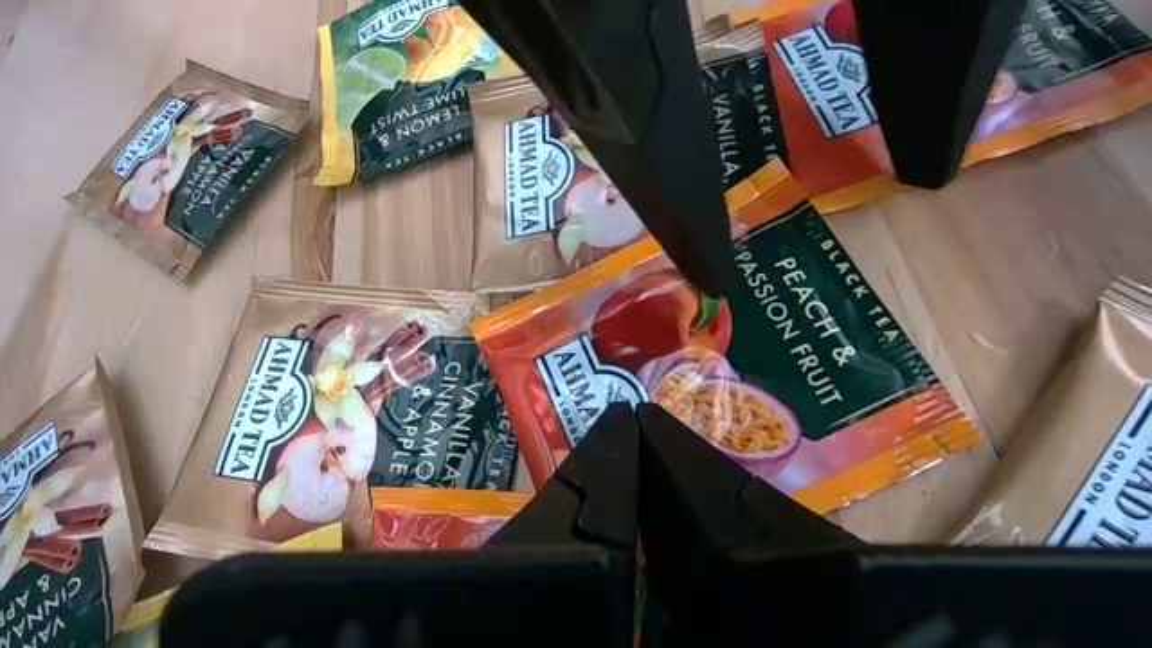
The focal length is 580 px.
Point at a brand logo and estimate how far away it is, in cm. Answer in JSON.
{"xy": [274, 405], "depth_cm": 13.8}
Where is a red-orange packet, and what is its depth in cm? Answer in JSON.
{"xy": [785, 368], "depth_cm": 11.0}
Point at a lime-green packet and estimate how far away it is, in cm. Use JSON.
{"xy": [405, 51], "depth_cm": 17.6}
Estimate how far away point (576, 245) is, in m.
0.131
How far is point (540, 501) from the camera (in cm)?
6.7
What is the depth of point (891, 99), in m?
0.111
